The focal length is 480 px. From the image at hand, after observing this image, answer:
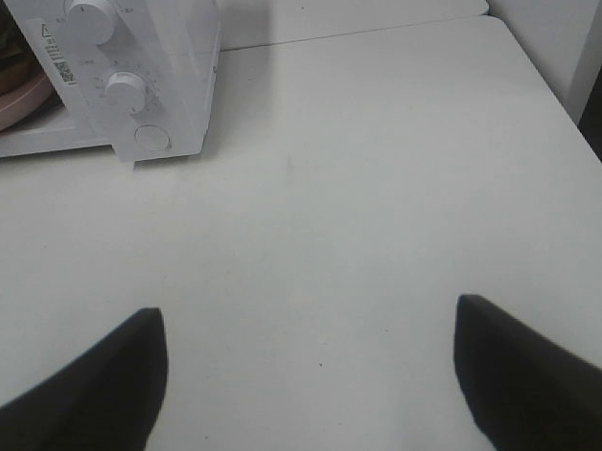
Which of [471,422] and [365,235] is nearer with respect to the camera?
[471,422]

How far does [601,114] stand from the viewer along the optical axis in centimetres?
59.6

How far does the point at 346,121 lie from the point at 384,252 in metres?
0.199

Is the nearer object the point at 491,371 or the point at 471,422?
the point at 491,371

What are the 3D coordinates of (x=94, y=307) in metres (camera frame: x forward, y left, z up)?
(0.438, 0.186, -0.074)

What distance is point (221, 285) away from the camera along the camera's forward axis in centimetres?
43.7

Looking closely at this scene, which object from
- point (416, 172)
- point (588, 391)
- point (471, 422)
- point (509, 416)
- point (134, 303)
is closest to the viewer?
point (588, 391)

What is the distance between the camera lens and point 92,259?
18.74 inches

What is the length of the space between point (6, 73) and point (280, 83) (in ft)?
1.039

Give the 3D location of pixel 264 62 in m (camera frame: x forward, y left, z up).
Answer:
(0.674, 0.052, 0.232)

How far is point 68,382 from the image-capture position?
8.4cm

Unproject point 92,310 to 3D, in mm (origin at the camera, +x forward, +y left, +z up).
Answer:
(436, 187, -76)

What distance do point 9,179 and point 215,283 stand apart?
0.314 m

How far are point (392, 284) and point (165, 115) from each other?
0.284 m

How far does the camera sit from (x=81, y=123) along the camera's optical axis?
0.495 metres

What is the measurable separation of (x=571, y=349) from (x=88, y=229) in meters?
0.453

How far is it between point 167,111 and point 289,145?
142 mm

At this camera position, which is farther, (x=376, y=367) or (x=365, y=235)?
(x=365, y=235)

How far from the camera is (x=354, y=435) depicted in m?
0.344

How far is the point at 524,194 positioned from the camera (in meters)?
0.465

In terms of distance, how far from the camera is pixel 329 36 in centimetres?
70.0

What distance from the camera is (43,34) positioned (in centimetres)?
42.1

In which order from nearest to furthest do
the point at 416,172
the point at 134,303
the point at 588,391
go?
the point at 588,391 → the point at 134,303 → the point at 416,172
